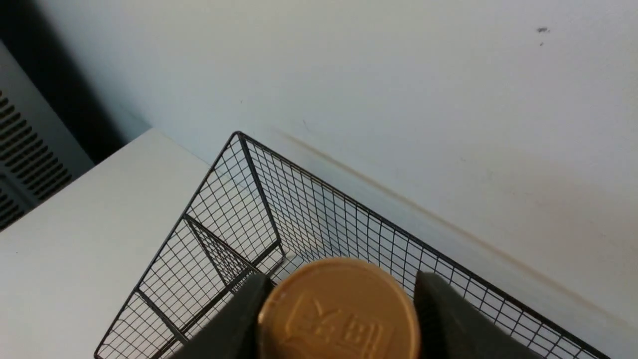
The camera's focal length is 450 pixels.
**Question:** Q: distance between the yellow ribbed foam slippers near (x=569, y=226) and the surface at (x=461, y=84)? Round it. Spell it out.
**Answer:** Not found.

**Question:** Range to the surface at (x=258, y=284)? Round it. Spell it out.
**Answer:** Eleven centimetres.

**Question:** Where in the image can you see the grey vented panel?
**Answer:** (x=29, y=164)

